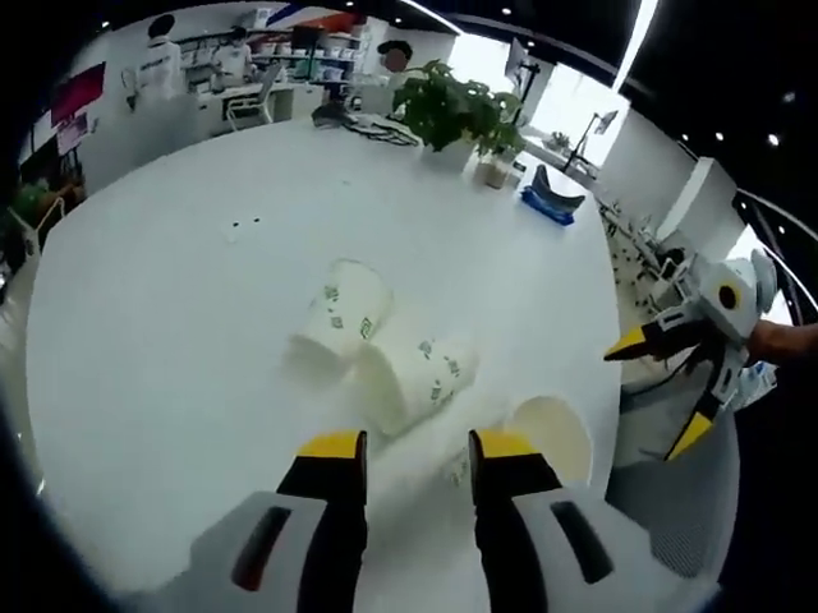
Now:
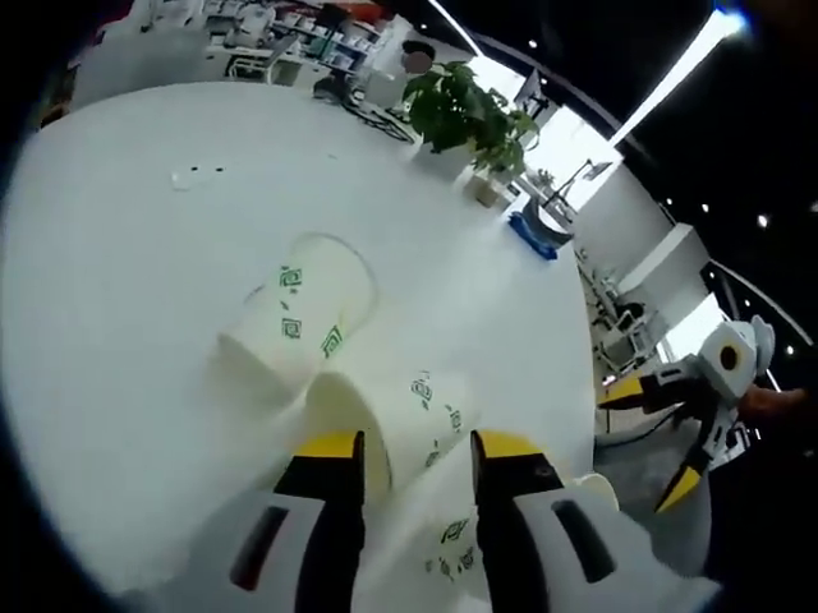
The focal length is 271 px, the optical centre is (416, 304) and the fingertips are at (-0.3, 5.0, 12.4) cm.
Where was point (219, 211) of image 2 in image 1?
[266, 253]
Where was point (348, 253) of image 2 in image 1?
[366, 270]
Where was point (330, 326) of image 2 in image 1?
[362, 318]
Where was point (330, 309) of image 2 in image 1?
[361, 307]
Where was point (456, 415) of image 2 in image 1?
[454, 363]
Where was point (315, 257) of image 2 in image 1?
[344, 277]
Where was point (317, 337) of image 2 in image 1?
[355, 326]
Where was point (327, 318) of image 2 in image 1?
[360, 313]
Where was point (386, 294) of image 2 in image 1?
[408, 288]
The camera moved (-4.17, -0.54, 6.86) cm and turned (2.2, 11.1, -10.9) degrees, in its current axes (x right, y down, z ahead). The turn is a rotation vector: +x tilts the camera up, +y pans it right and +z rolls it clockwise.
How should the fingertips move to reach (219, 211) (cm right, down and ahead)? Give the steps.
Match in image 1: (266, 253)
Lens distortion: too large to triangulate
Estimated depth: about 19.7 cm
Right of the camera: about -18.8 cm
Down from the camera: about -8.9 cm
Offset = (right, down, depth) - fingertips = (-18.8, -8.9, 19.7) - (-0.3, 5.0, 12.4) = (-18.5, -13.9, 7.3) cm
If I closed now, would that point be between the fingertips? no
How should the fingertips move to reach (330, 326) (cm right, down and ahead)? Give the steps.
Match in image 1: (362, 318)
Lens distortion: too large to triangulate
Estimated depth: about 13.9 cm
Right of the camera: about -4.6 cm
Down from the camera: about 1.1 cm
Offset = (right, down, depth) - fingertips = (-4.6, 1.1, 13.9) - (-0.3, 5.0, 12.4) = (-4.3, -3.9, 1.5) cm
If I closed now, would that point be between the fingertips? no
